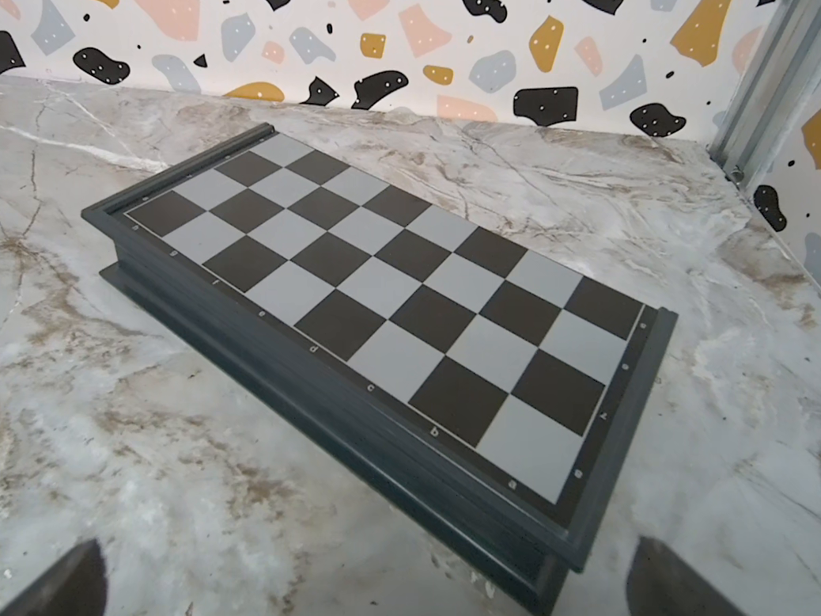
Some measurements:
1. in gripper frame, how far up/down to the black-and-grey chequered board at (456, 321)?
Down: 2.9 centimeters
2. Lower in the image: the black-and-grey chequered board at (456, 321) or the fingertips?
The fingertips
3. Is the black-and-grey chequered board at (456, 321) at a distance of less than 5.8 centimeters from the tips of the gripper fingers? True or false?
False
